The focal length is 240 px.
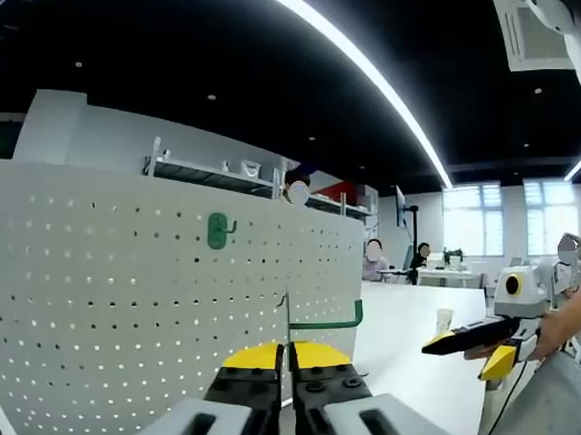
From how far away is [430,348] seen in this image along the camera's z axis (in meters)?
0.209

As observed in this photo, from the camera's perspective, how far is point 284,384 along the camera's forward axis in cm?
34.1

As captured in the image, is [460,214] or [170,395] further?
[460,214]

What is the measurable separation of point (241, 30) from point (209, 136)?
1.672 metres

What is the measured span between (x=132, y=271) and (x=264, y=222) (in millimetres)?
191

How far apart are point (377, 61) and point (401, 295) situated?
2.192m

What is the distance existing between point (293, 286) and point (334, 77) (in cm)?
246.5

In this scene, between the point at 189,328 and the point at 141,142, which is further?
the point at 141,142

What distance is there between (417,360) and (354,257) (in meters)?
0.361

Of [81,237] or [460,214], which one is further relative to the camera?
[460,214]

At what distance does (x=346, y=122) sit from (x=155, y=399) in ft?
10.995

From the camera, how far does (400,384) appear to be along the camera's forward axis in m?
0.386

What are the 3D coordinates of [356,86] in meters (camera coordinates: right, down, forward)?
(0.752, -1.478, 2.290)

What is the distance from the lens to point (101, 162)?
1940 mm

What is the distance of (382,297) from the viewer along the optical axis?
4.465 ft

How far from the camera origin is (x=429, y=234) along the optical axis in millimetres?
4995

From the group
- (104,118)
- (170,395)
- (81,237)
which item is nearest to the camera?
(81,237)

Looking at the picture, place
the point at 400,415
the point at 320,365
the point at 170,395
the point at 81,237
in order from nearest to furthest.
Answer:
the point at 400,415
the point at 320,365
the point at 81,237
the point at 170,395

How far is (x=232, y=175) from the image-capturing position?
2579 mm

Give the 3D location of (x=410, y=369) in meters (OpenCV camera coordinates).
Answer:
(0.307, 0.374, 0.444)

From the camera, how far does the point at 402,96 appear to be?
85.74 inches

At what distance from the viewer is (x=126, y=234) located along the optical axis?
0.205 metres

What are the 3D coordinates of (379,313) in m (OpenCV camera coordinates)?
(0.424, 0.448, 0.993)
